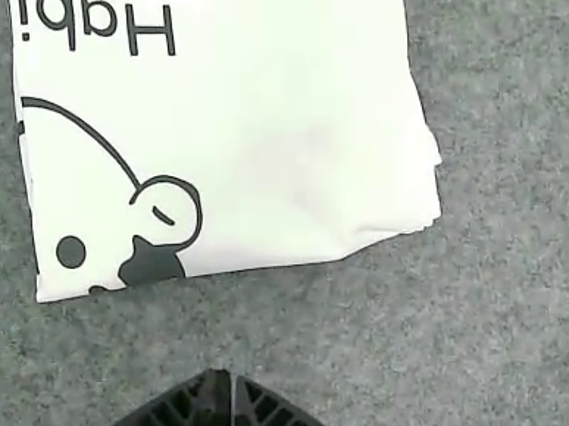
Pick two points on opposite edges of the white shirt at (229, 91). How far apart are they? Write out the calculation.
Real span ≈ 13.9 cm
Edge pixels: (17, 116), (409, 70)
Span in the image = √((409 − 17)² + (116 − 70)²) = 395 px
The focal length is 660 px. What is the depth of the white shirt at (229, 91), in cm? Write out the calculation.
Distance = focal length × real span ÷ span in the image = 660 × 13.9 ÷ 395 = 23.2 cm
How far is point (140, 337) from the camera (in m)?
0.243
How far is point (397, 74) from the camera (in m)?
0.241
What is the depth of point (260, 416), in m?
0.126
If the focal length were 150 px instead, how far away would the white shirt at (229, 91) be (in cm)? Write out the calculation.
Distance = focal length × real span ÷ span in the image = 150 × 13.9 ÷ 395 = 5.3 cm
